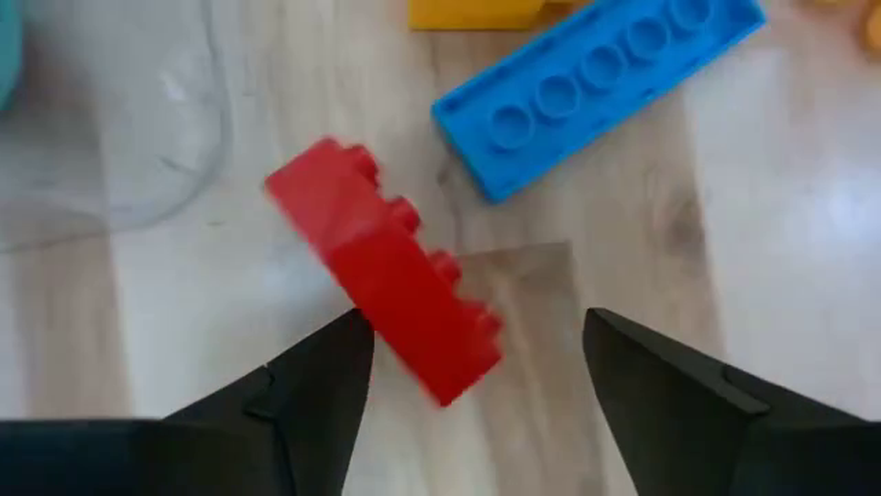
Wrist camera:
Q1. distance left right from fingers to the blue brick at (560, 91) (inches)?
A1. Right 0.9 inches.

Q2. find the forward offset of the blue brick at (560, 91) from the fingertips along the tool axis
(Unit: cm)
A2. 3.2 centimetres.

